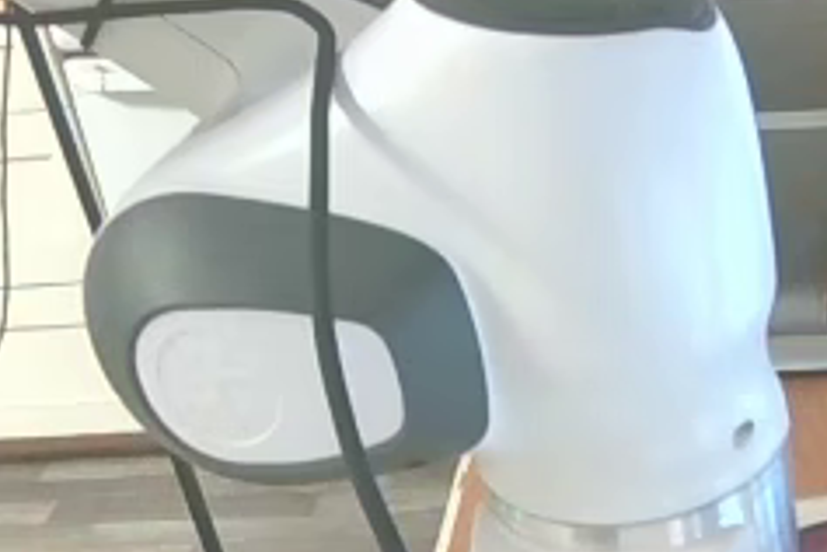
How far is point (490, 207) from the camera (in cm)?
30.6
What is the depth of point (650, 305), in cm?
31.2
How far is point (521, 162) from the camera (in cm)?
29.8
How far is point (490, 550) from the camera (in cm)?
36.3
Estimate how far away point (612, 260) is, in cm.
30.6
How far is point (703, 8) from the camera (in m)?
0.311
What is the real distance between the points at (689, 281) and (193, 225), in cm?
11.7
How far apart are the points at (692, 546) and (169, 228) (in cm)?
15.1
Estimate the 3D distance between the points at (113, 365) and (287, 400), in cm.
5.0
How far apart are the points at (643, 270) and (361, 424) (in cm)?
7.8
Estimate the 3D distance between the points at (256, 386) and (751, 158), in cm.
13.1
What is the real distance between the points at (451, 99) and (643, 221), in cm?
5.0
